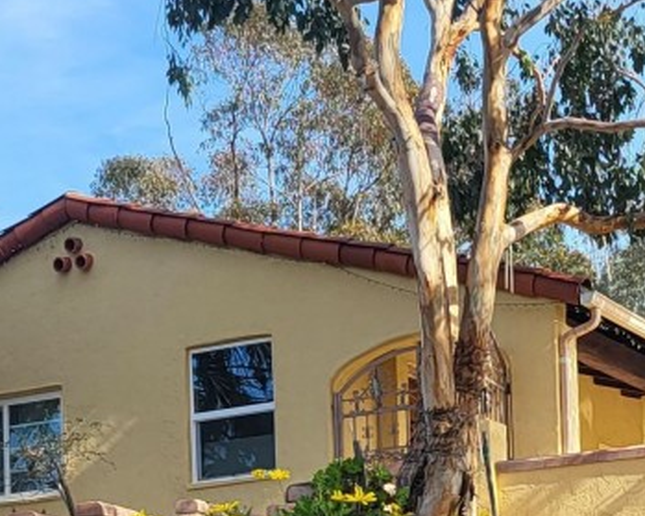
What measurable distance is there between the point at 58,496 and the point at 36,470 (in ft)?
1.29

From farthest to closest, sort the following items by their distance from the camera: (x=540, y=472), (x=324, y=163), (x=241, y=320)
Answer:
(x=324, y=163), (x=241, y=320), (x=540, y=472)

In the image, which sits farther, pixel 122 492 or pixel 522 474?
pixel 122 492

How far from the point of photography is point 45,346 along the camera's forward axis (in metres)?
18.2

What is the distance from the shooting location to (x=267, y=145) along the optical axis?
31.0m

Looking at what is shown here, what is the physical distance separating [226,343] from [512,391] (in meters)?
3.26

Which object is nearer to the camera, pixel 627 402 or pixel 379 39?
pixel 379 39

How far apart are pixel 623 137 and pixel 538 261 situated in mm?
12667

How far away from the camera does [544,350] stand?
1565 centimetres

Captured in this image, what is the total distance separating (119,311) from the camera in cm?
1784

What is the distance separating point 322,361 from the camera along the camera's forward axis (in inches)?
652

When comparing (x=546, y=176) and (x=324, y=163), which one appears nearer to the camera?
(x=546, y=176)

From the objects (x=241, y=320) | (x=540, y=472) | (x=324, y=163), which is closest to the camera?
(x=540, y=472)

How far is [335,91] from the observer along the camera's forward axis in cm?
3008

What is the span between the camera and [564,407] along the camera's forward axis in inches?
611

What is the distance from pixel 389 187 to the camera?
3010 centimetres

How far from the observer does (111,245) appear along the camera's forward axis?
59.0 feet

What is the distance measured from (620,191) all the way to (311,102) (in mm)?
15586

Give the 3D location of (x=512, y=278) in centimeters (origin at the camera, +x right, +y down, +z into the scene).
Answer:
(179, 20, 1536)

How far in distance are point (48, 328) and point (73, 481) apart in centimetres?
178

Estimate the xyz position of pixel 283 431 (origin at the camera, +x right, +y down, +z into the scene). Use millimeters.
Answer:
(-399, 1790, 16645)

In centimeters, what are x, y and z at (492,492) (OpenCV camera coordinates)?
(143, 197, 1354)

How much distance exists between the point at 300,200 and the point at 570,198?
15188 millimetres
